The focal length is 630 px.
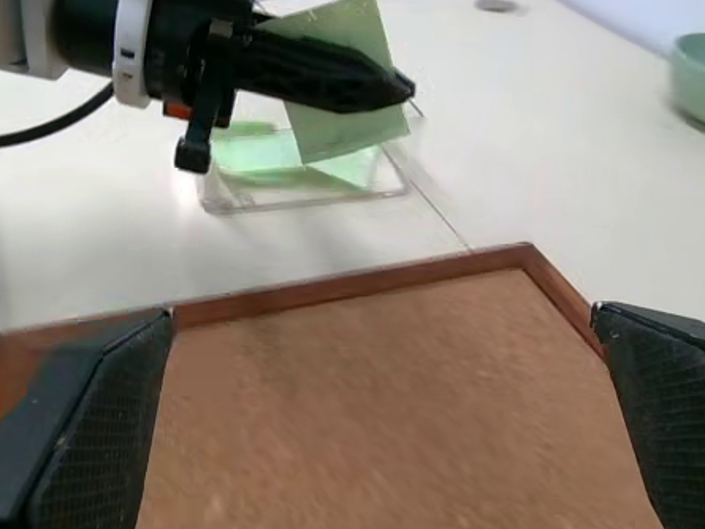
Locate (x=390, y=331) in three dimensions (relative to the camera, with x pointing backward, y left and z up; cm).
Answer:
(-31.3, -1.9, -3.4)

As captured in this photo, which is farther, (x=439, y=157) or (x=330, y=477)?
(x=439, y=157)

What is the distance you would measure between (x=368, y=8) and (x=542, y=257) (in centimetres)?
18.6

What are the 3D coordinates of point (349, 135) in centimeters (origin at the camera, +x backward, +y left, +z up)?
(-30.7, 0.2, 6.3)

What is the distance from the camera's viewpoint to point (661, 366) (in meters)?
0.085

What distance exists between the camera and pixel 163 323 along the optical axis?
9.8 centimetres

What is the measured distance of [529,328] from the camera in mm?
326

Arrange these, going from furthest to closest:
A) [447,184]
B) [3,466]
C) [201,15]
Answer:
[447,184], [201,15], [3,466]

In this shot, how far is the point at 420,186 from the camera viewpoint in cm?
45.9

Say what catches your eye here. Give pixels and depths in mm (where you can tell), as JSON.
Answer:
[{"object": "green note", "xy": [350, 130], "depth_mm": 302}, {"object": "clear box", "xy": [308, 162]}]

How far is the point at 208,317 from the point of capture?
304 millimetres

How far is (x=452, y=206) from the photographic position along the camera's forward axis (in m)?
0.442

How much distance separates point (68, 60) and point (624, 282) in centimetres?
33.4

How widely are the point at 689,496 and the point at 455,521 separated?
0.174 meters

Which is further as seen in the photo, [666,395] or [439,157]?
[439,157]

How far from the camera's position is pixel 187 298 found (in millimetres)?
341

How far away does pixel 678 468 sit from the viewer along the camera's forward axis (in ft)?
0.263

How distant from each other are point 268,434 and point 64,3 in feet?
0.618
